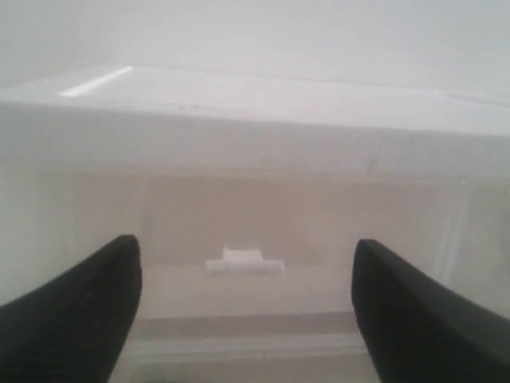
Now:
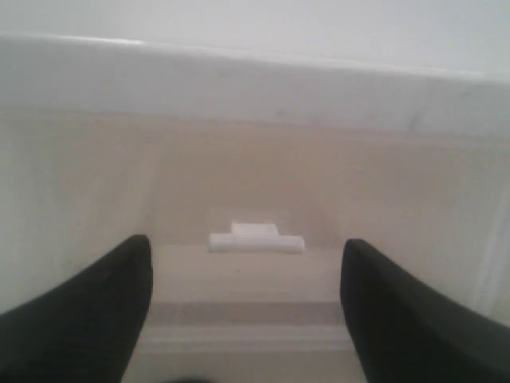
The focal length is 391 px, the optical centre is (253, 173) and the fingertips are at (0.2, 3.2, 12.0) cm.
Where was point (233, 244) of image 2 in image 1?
[225, 268]
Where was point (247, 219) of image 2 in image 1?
[236, 246]
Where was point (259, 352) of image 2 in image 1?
[248, 360]
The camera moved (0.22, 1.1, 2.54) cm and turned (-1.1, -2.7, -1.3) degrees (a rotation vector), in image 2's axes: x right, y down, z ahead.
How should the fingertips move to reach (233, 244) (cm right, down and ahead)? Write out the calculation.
In image 1: (225, 268)
Lens distortion: small
Without the rotation = (225, 268) rotated by (1.1, 2.7, 1.3) degrees = (242, 259)
Disparity in y = 259 - 244 = 15 px
Pixels from centre = 259 - 173 = 86 px
Depth = (focal length × move down - pixels from centre × move ahead) / disparity = (391 × 1.1 - 86 × 2.54) / 15 = (430.1 - 218.44) / 15 = 211.66 / 15 = 14.1 cm
Right of the camera = (x - centre x) × depth / focal length = (233 - 253) × 14.1 / 391 = -0.7 cm
Down from the camera = (y - centre y) × depth / focal length = (244 - 173) × 14.1 / 391 = 2.6 cm
Offset = (right, down, depth) - fingertips = (-0.7, 2.6, 14.1) - (0.2, 3.2, 12.0) = (-0.9, -0.6, 2.1) cm
Between the fingers? no
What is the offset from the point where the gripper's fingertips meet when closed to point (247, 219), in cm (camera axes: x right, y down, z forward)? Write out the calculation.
In image 1: (236, 246)
Lens distortion: small
Without the rotation = (236, 246) rotated by (1.1, 2.7, 1.3) degrees = (253, 238)
Disparity in y = 238 - 219 = 19 px
Pixels from centre = 238 - 173 = 65 px
Depth = (focal length × move down - pixels from centre × move ahead) / disparity = (391 × 1.1 - 65 × 2.54) / 19 = (430.1 - 165.1) / 19 = 265 / 19 = 13.9 cm
Right of the camera = (x - centre x) × depth / focal length = (247 - 253) × 13.9 / 391 = -0.2 cm
Down from the camera = (y - centre y) × depth / focal length = (219 - 173) × 13.9 / 391 = 1.6 cm
Offset = (right, down, depth) - fingertips = (-0.2, 1.6, 13.9) - (0.2, 3.2, 12.0) = (-0.4, -1.6, 1.9) cm
Between the fingers? no
